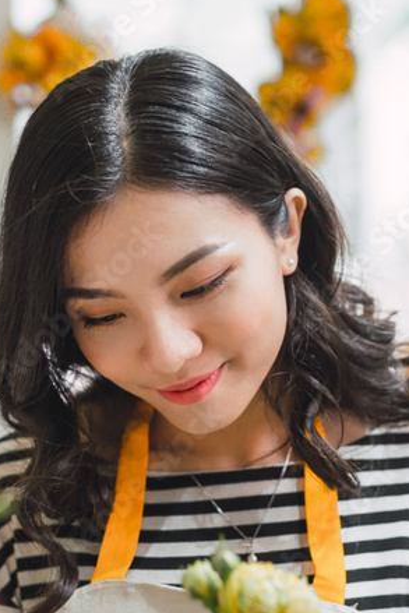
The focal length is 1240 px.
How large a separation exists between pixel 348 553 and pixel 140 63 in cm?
49

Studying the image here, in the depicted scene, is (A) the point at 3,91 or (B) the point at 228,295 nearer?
(B) the point at 228,295

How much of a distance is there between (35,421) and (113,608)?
209 mm

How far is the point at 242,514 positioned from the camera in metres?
1.20

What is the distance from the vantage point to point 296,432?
3.94 ft

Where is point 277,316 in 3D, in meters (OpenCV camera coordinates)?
(0.06, 0.01, 1.08)

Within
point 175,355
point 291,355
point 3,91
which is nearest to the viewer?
point 175,355

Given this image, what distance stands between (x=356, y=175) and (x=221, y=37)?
442mm

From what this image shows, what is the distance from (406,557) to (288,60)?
1477 mm

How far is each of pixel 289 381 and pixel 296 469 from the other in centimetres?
9

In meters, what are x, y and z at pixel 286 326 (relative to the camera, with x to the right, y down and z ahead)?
(0.08, 0.02, 1.21)

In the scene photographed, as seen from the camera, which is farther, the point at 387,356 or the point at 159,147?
the point at 387,356

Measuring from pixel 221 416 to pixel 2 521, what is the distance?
26cm

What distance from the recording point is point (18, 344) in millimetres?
1130

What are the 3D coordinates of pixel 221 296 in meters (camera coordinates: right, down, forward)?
(0.01, -0.01, 1.03)

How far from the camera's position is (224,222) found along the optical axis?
1.04 metres

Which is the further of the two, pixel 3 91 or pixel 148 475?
pixel 3 91

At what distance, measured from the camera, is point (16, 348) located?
1137 mm

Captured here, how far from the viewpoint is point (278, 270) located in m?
1.11

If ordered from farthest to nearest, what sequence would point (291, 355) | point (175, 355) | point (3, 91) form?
point (3, 91), point (291, 355), point (175, 355)

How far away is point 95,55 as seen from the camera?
2.39 meters

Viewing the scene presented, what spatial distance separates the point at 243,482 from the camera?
121cm

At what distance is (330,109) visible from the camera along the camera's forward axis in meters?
2.52
